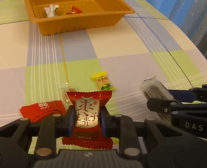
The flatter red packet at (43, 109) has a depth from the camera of 19.5 centimeters.
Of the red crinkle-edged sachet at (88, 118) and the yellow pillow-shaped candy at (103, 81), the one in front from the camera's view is the red crinkle-edged sachet.
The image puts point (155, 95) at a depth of 21.5 centimeters.
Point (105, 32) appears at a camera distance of 38.4 centimeters.
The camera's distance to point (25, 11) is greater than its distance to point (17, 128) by 29.0 centimeters.
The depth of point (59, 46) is 31.3 centimeters.
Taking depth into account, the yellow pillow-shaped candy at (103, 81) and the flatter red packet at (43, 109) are 11.9 centimeters apart.
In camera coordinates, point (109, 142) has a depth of 14.1 centimeters.
